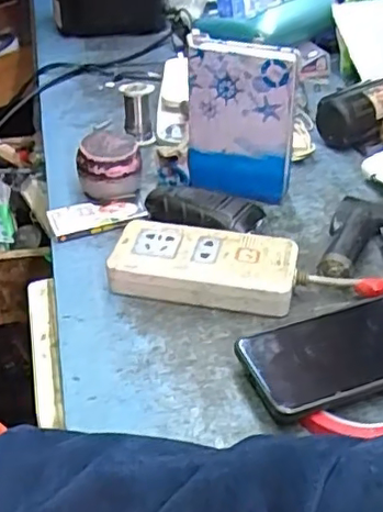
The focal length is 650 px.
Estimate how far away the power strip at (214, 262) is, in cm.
53.1
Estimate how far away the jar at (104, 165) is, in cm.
64.3
